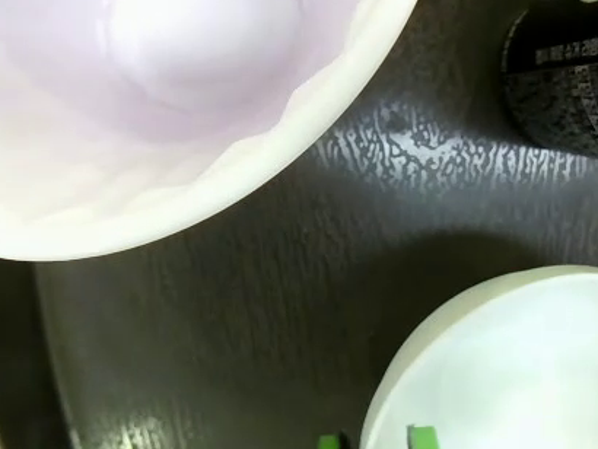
Input: I need to know: is the spot at pixel 89,89 over 60 mm from the camera? (yes/no)
Output: Yes.
Input: Please compare the spot at pixel 76,110 and the spot at pixel 502,411 and say which is nearer to the camera.
Output: The spot at pixel 76,110.
Input: Tell me the distance from the viewpoint to the spot at pixel 458,213. (in millimeters)
Output: 167 mm.
Input: Say how far the spot at pixel 589,414 is from the spot at pixel 139,231. (in millimeters)
Output: 149 mm.
Input: How far off is the spot at pixel 139,231 from whoever took this picture in millimeters?
Output: 59 mm.
Input: how far is it the spot at pixel 89,89 to the spot at pixel 502,411
(in millimeters)
Output: 155 mm.
Input: Distance of the spot at pixel 589,414 from the lens in millimeters?
Output: 142 mm.
